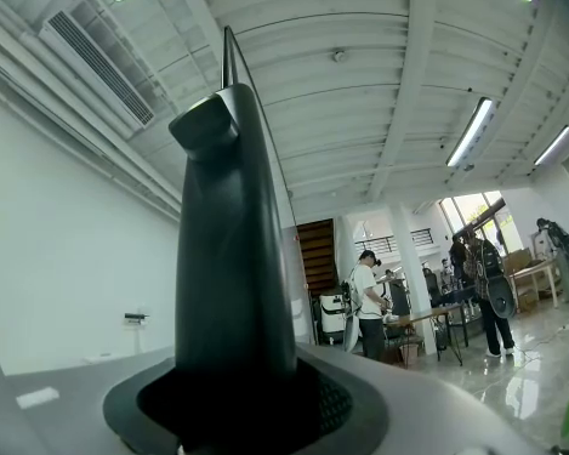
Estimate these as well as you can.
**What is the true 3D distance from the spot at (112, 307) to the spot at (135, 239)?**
I'd say 0.82 metres.

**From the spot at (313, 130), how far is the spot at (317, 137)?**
The distance is about 0.12 metres.

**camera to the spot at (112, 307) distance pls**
Its depth is about 1.11 metres.

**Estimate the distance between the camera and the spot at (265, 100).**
About 1.59 metres.

